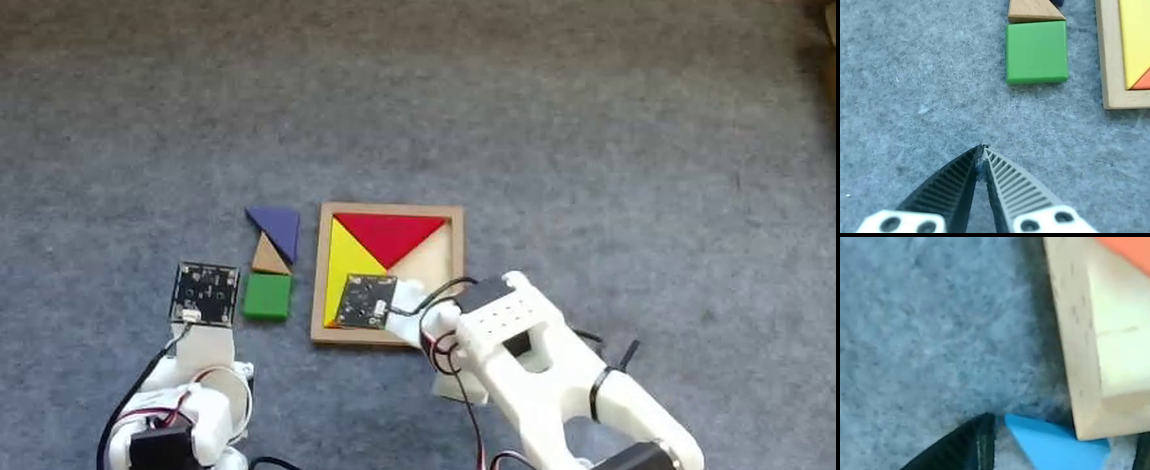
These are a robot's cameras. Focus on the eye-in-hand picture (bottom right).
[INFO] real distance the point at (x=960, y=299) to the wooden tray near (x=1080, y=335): 0.034 meters.
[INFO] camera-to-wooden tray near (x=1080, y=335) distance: 0.091 meters.
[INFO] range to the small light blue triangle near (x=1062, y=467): 0.110 meters.
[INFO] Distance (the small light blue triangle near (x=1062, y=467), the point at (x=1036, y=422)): 0.016 meters.
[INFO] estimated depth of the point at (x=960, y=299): 0.098 meters.
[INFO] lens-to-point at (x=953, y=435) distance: 0.105 meters.
